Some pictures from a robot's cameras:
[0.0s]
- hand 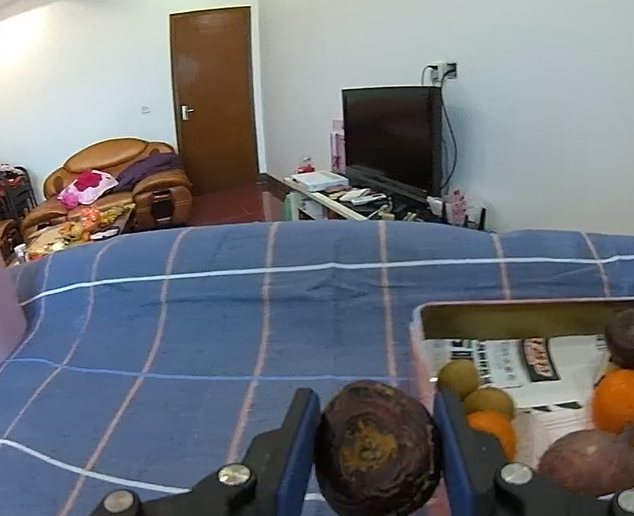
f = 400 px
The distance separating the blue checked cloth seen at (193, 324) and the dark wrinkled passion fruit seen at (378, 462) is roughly 23.3cm.
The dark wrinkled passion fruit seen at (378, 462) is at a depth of 9.1cm.
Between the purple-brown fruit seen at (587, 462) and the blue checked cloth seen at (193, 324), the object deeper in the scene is the blue checked cloth.
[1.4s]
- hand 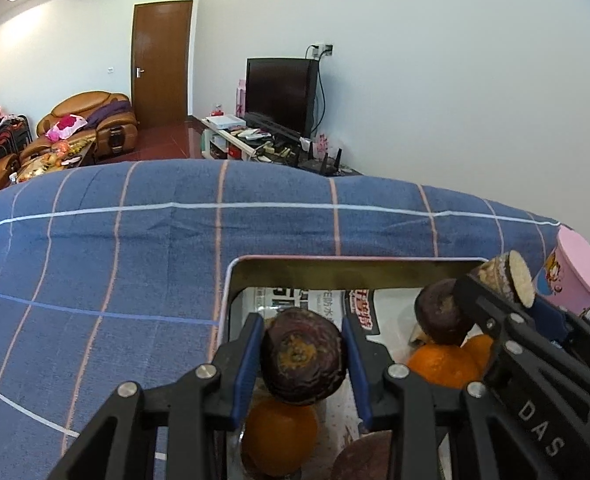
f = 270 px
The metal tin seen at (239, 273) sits 15.7cm from the camera.
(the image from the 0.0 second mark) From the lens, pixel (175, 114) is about 382.3cm away.
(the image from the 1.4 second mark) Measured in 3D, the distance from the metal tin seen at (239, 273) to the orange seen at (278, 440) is 9.7cm.
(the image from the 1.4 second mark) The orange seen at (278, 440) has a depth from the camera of 8.8cm.
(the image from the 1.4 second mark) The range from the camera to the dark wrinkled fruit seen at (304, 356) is 9.5cm.
